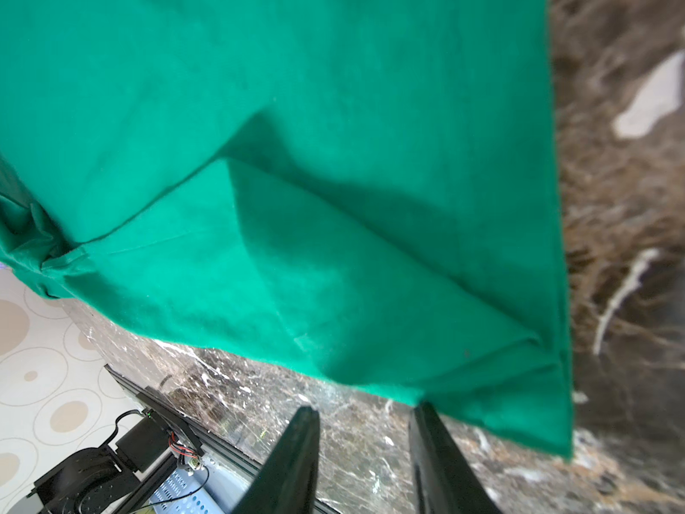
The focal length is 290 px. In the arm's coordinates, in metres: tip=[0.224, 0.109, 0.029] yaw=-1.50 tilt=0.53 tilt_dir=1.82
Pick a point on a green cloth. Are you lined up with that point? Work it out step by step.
Green cloth: pixel (286, 170)
Spot straight below the gripper: (383, 387)
Gap right in the picture ≈ -0.032 m
Gap up in the picture ≈ 0.069 m
Picture right, in the arm's axes = (cos(yaw), sin(yaw)) = (cos(-1.50), sin(-1.50)) = (0.071, -0.997)
Picture up, in the arm's axes = (-sin(yaw), cos(yaw)) = (0.997, 0.071)
Move = gap right * picture right + gap up * picture up = -0.032 * (0.071, -0.997) + 0.069 * (0.997, 0.071) = (0.067, 0.037) m
Target = tip + move = (0.224, 0.109) + (0.067, 0.037) = (0.291, 0.146) m
Distance to move = sqrt(0.067^2 + 0.037^2) = 0.077 m
Lined up (within 0.02 m)? 0.077 >= 0.02, so no
